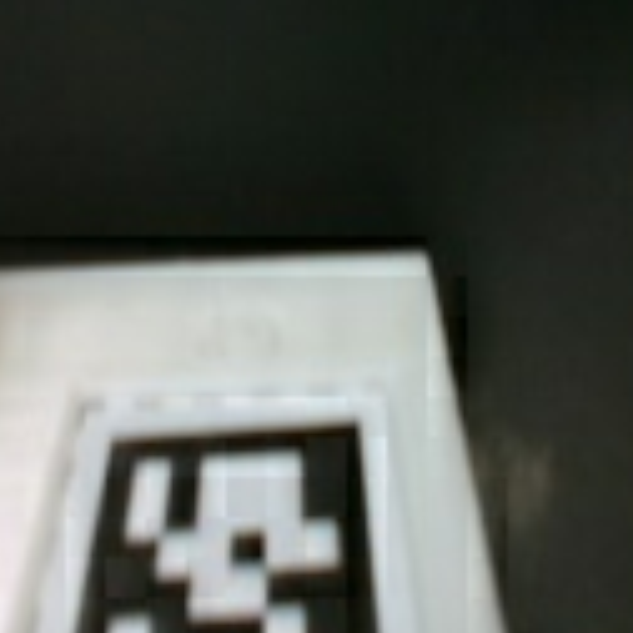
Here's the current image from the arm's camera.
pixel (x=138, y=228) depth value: 85 mm
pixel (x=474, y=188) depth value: 87 mm
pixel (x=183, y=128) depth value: 83 mm
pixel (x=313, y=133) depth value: 84 mm
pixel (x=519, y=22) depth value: 83 mm
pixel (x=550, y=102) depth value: 85 mm
